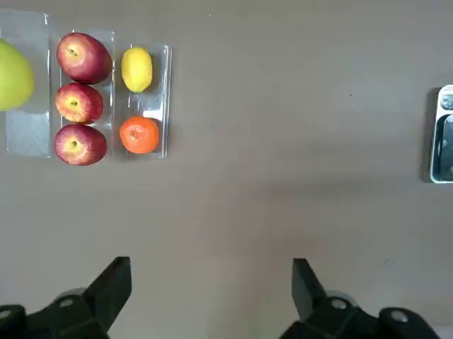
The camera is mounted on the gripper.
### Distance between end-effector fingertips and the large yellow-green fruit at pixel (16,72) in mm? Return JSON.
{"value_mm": 432}

